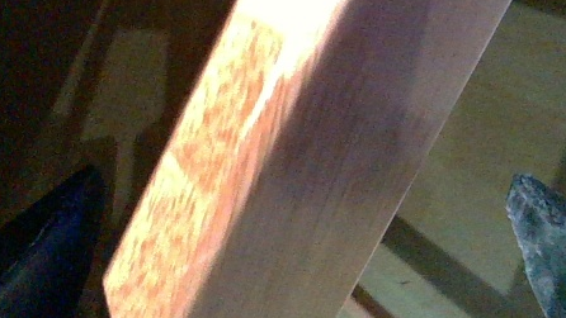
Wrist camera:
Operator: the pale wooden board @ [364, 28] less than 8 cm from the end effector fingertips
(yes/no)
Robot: yes
